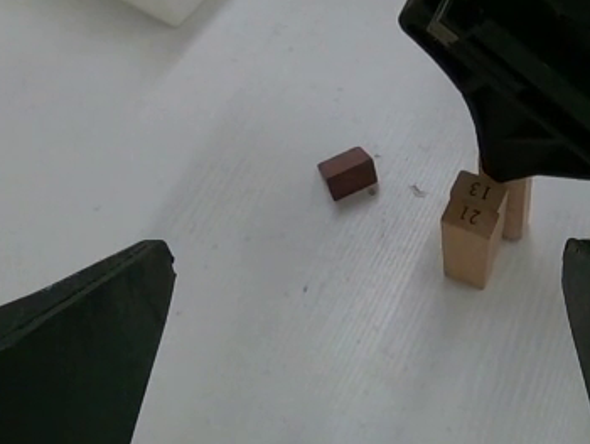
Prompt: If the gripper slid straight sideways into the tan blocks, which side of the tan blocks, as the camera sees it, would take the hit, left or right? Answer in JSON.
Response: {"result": "left"}

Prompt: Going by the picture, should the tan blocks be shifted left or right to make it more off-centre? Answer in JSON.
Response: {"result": "right"}

